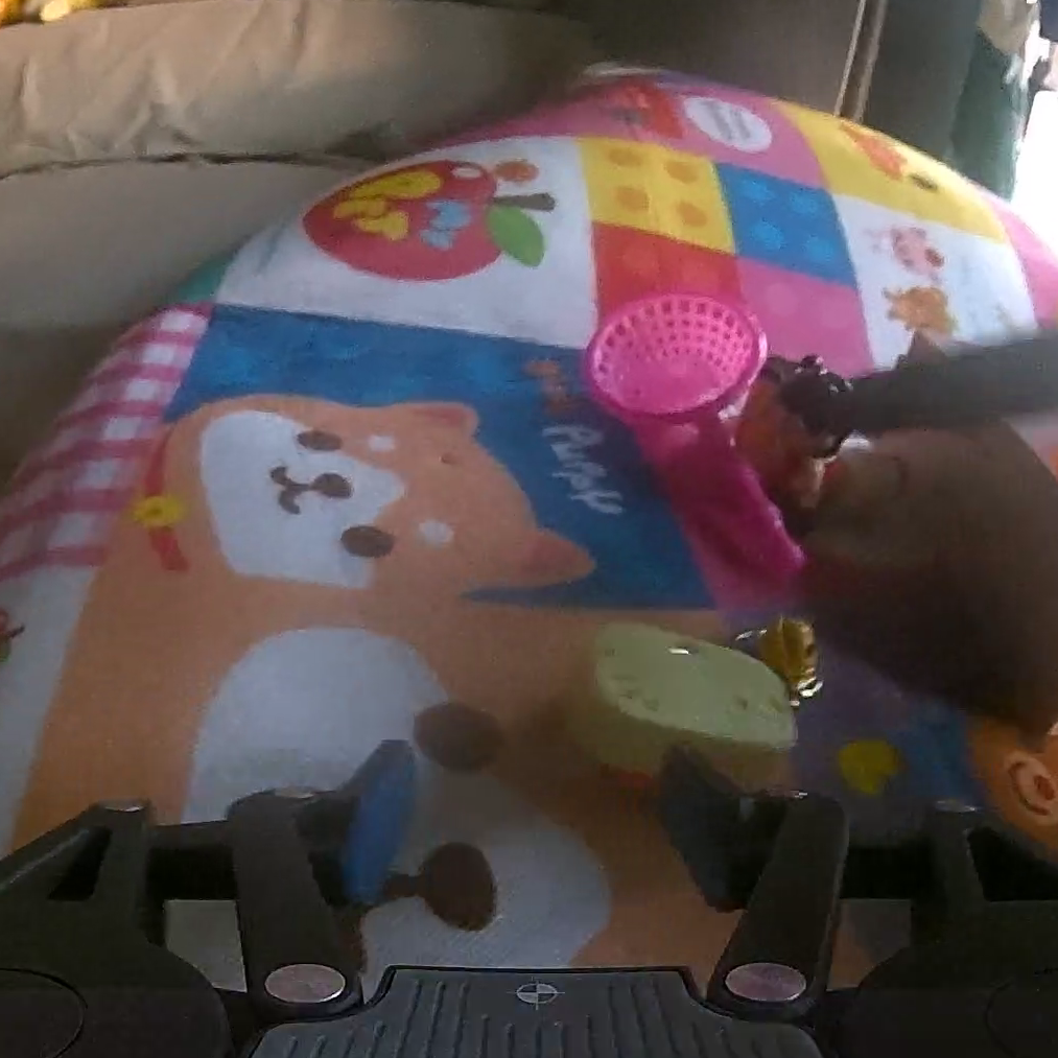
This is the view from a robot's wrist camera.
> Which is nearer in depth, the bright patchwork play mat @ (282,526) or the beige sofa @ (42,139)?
the bright patchwork play mat
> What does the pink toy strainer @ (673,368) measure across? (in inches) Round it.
3 in
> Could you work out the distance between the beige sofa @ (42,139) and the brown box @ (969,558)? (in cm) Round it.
139 cm
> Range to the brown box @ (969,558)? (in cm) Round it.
29 cm
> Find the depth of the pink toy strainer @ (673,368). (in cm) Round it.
34 cm
